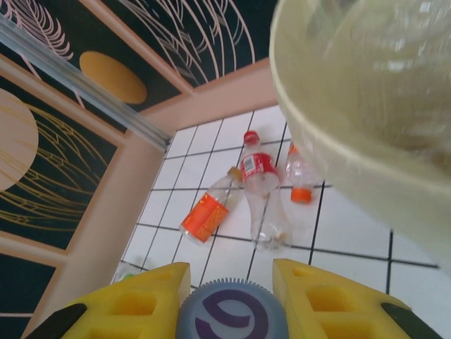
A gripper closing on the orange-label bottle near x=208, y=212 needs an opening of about 7.4 centimeters.
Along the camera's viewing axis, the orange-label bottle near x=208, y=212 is 50.3 centimeters out.
